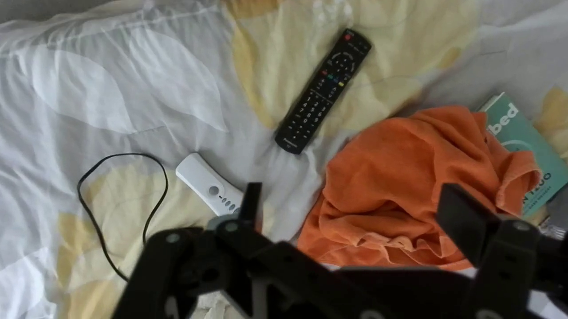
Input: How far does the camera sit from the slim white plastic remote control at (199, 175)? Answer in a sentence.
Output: The slim white plastic remote control at (199, 175) sits 52.2 cm from the camera.
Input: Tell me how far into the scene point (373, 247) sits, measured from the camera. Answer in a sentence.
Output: Relative to the camera, point (373, 247) sits at a depth of 51.8 cm.
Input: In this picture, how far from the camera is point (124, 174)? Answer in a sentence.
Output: The depth of point (124, 174) is 52.7 cm.
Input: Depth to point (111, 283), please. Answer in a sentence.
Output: Point (111, 283) is at a depth of 57.3 cm.
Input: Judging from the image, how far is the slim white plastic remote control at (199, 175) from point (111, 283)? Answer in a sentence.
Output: The vector from the slim white plastic remote control at (199, 175) to point (111, 283) has a length of 26.1 cm.
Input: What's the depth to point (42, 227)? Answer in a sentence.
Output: The depth of point (42, 227) is 53.4 cm.
